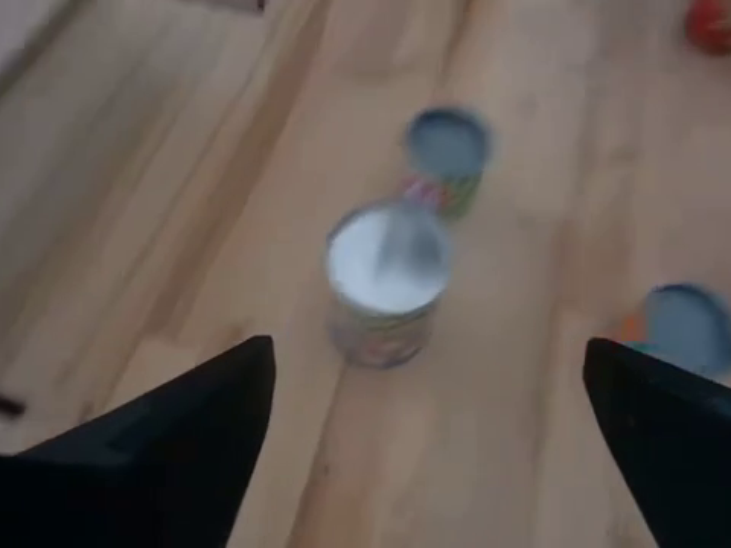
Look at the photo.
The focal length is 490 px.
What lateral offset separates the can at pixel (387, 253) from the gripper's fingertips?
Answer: Left: 1.4 cm
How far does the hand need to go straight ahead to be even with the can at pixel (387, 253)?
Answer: 14.8 cm
